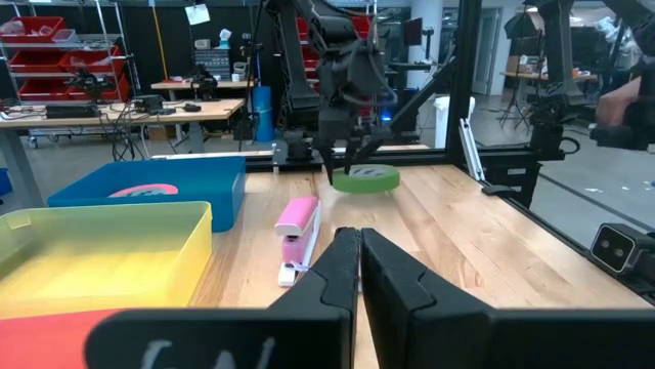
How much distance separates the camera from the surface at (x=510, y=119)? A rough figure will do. 3.9 m.
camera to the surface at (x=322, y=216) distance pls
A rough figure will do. 0.5 m.
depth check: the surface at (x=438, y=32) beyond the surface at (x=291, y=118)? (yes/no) Yes.
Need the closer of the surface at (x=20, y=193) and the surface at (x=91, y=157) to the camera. The surface at (x=20, y=193).
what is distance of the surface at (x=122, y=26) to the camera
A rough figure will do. 3.6 m.
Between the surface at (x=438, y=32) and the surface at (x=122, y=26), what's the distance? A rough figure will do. 3.4 m.
